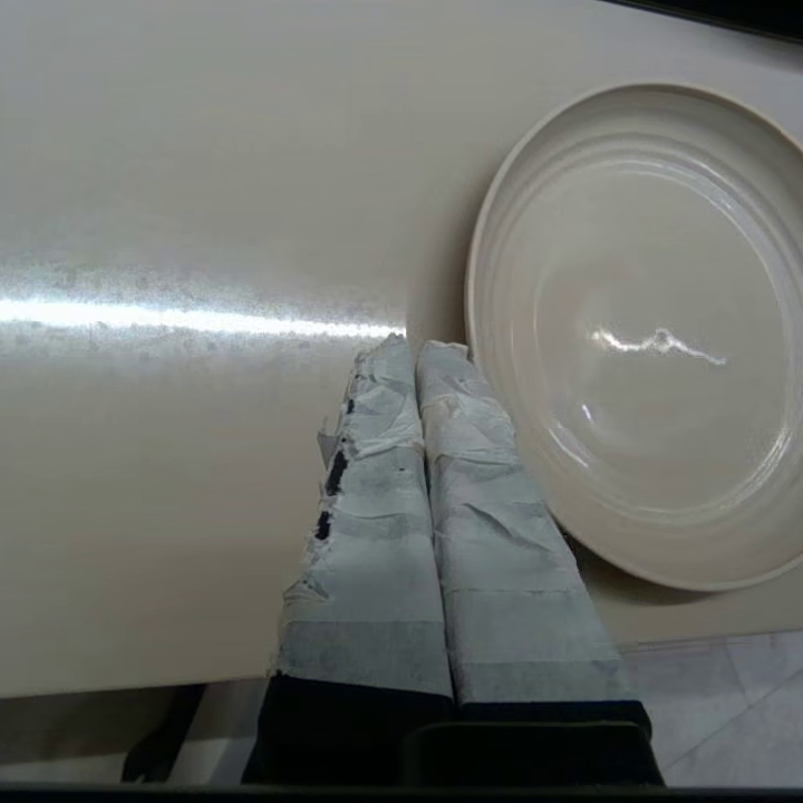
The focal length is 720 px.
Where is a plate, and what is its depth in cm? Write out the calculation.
Pixel: (677, 313)
Edge pixels: (572, 102), (799, 562)
Size in the image = √((799 − 572)² + (562 − 102)²) = 513 px
Actual size ≈ 19.7 cm
Depth = focal length × actual size ÷ size in the image = 720 × 19.7 ÷ 513 = 27.6 cm
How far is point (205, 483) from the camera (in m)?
0.236
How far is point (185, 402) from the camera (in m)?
0.236
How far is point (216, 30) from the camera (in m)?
0.252
